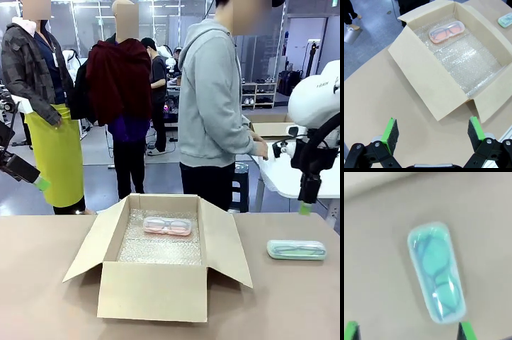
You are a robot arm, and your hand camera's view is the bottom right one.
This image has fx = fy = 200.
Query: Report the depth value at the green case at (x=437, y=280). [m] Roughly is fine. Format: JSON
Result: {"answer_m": 0.30}
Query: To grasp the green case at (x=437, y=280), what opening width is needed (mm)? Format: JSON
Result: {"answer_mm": 63}
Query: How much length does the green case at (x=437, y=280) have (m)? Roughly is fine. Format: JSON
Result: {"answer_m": 0.16}
